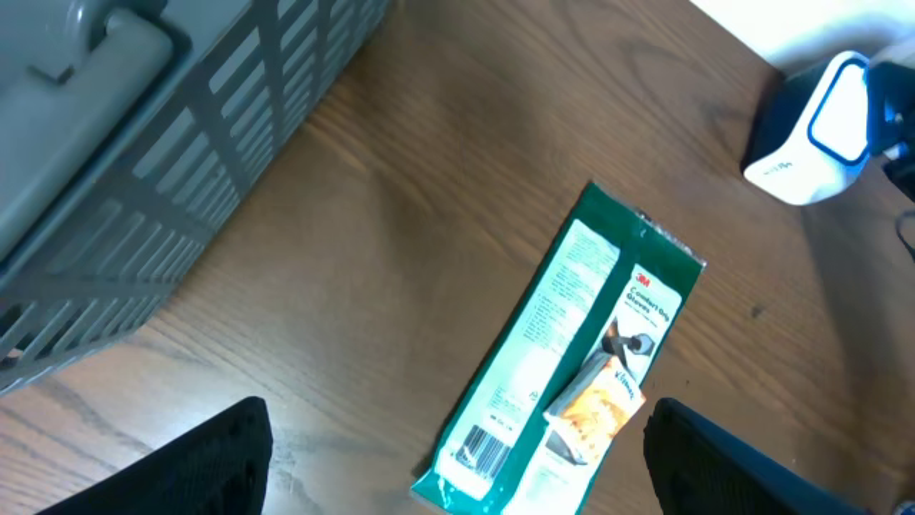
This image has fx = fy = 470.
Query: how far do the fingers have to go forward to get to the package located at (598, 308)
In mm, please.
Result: The package located at (598, 308) is 273 mm ahead.
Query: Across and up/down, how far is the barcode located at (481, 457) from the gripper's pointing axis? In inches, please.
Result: In the gripper frame, pointing the fingers straight at the barcode located at (481, 457) calls for a shift of 0.6 in to the right and 8.8 in down.
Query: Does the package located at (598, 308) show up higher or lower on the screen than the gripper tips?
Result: In the image, the package located at (598, 308) appears higher than the gripper tips.
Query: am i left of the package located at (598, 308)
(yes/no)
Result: yes
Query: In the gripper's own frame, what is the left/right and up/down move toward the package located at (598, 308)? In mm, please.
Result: The gripper should go 119 mm to the right and 144 mm down.
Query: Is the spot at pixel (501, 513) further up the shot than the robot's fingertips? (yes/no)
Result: No.
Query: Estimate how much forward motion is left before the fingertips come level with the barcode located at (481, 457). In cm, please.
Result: It's 18.4 cm.
